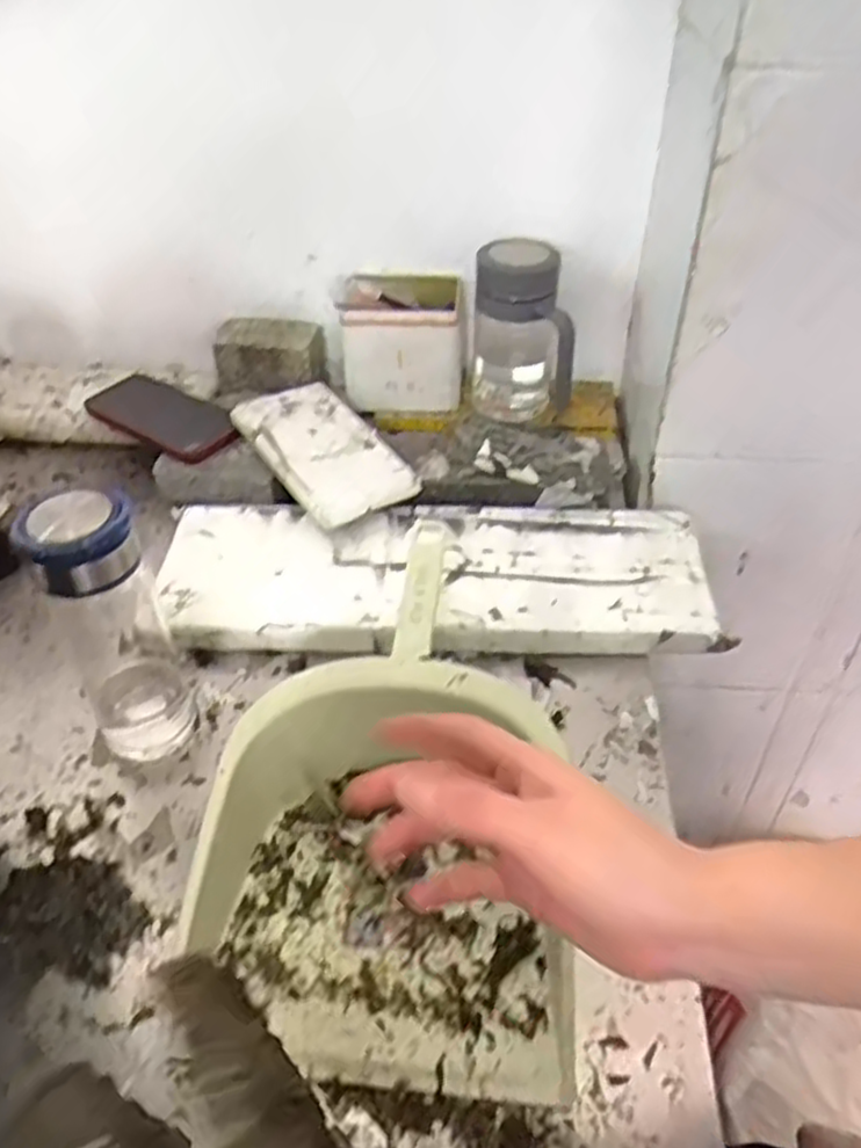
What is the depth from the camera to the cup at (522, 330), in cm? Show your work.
Opposite edges: (527, 238), (520, 424)
Real size across the view ≈ 18.6 cm
Size in the image = sqrt((527 - 520)^2 + (424 - 238)^2) = 186 px
Focal length ≈ 860 px
Depth = focal length * real size / size in the image = 860 * 18.6 / 186 = 86.0 cm
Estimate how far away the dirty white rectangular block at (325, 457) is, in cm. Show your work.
Opposite edges: (230, 414), (419, 490)
Real size across the view ≈ 19.2 cm
Size in the image = sqrt((419 - 230)^2 + (490 - 414)^2) = 204 px
Depth = focal length * real size / size in the image = 860 * 19.2 / 204 = 80.9 cm
